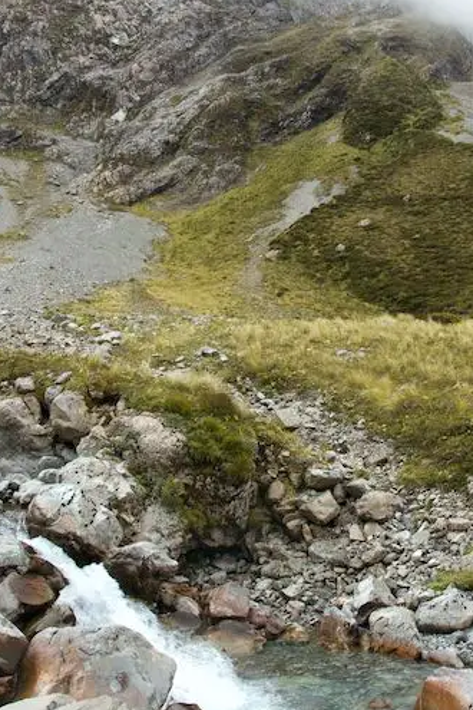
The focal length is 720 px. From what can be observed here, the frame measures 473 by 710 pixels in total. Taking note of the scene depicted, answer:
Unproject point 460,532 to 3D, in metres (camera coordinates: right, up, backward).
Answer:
(5.96, -4.72, -19.22)

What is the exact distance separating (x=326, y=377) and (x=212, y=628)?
13237 millimetres

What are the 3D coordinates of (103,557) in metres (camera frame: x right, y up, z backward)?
(-3.30, -5.02, -17.95)

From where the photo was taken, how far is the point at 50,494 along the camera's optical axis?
18836 millimetres

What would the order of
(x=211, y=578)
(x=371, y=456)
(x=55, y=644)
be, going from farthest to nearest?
1. (x=371, y=456)
2. (x=211, y=578)
3. (x=55, y=644)

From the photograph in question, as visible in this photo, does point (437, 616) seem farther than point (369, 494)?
No

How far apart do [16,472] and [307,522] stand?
875 cm

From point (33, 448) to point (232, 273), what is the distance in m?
52.1

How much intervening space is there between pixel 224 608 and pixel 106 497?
4.31 metres

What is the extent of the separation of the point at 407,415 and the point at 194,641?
11.8 metres

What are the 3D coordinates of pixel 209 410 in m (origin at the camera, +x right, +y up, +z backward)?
(-0.86, -1.80, -23.18)

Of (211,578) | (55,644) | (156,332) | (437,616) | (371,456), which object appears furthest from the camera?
(156,332)

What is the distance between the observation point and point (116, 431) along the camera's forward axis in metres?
22.0

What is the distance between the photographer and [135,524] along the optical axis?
770 inches

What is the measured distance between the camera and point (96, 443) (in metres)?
21.7

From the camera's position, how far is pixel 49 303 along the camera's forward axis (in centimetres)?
4911

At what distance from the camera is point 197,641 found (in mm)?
16454

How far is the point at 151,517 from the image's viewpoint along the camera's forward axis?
1988 centimetres

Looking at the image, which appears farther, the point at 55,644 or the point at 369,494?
the point at 369,494

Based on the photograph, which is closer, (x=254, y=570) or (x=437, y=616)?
(x=437, y=616)

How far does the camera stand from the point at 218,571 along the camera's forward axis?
785 inches

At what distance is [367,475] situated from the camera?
73.5ft

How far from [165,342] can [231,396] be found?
9300 mm
